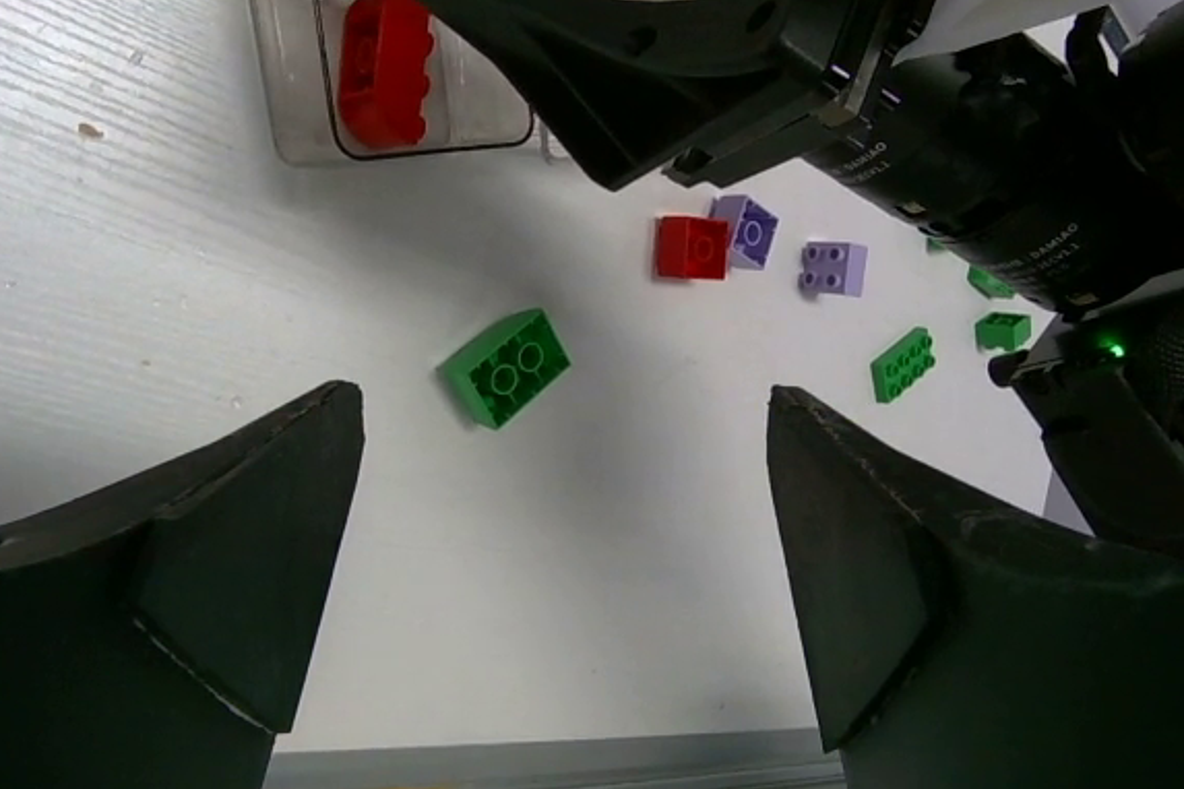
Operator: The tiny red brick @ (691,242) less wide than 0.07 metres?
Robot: Yes
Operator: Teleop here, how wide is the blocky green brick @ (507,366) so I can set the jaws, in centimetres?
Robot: 5.1 centimetres
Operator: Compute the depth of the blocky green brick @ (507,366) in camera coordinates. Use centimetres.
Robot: 35.1 centimetres
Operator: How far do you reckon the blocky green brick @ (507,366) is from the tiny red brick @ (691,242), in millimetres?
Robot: 127 millimetres
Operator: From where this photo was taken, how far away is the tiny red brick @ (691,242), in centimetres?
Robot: 42.1 centimetres
